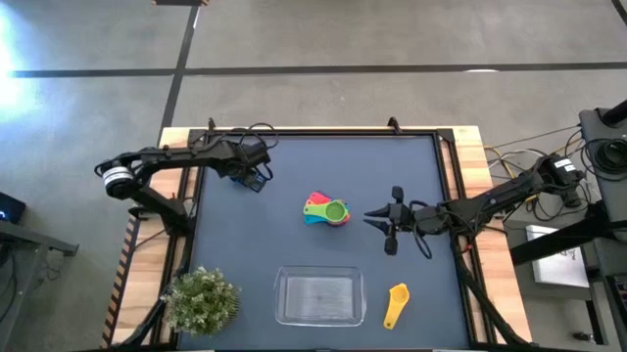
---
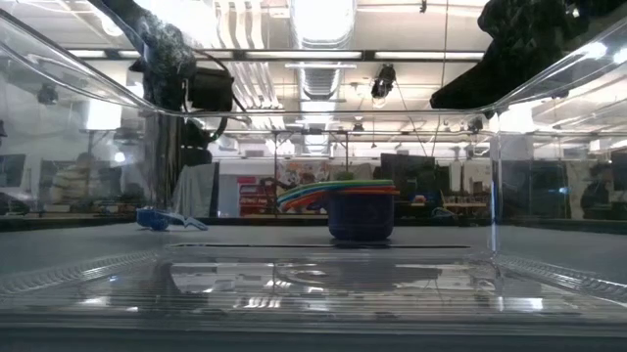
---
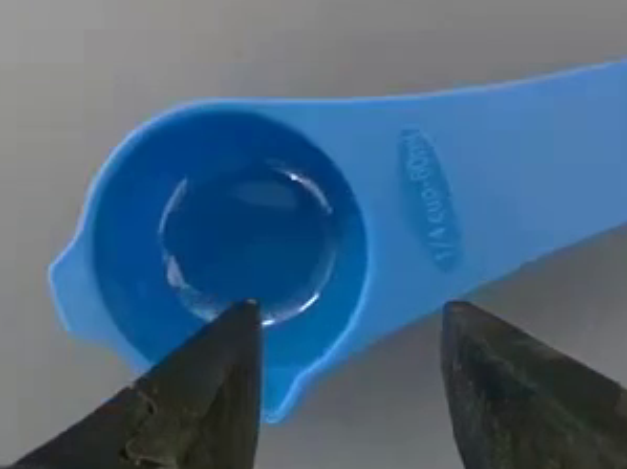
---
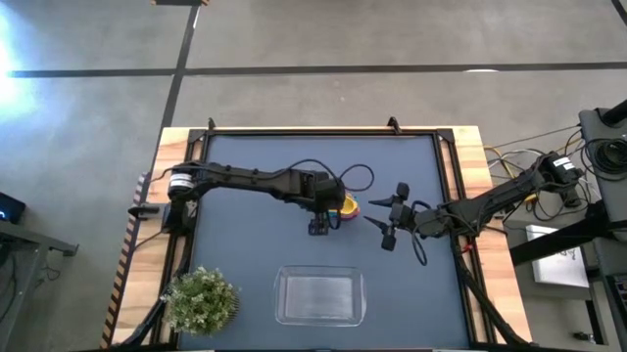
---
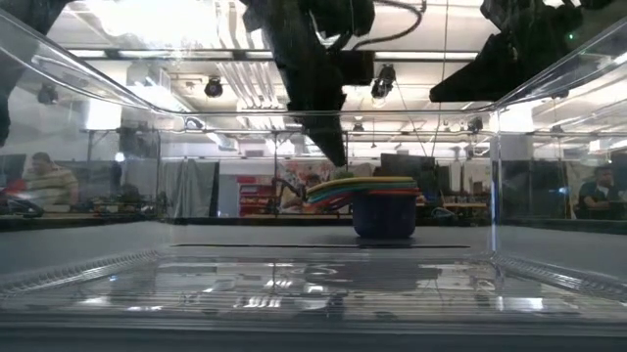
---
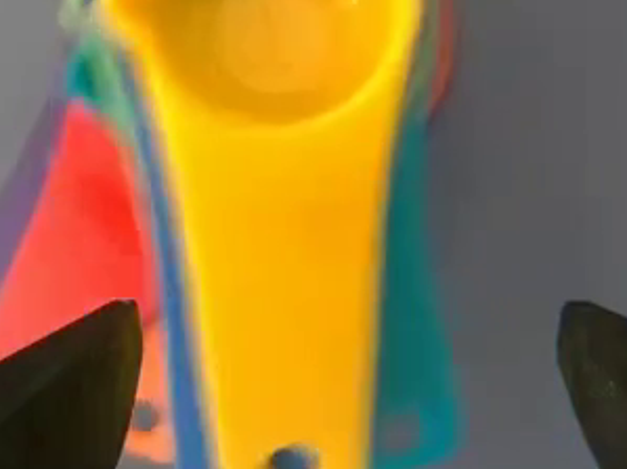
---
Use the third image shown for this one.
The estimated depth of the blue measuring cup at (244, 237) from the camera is 5.8 inches.
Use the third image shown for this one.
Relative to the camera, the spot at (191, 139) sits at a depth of 5.5 inches.
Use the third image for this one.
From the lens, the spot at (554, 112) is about 5.2 inches away.
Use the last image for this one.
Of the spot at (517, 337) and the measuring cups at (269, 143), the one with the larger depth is the spot at (517, 337).
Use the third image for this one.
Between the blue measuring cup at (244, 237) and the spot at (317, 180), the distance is 0.8 inches.
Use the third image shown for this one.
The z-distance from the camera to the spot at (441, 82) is 6.0 inches.
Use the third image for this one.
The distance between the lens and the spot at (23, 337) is 7.2 inches.
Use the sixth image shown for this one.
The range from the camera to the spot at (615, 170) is 7.1 inches.
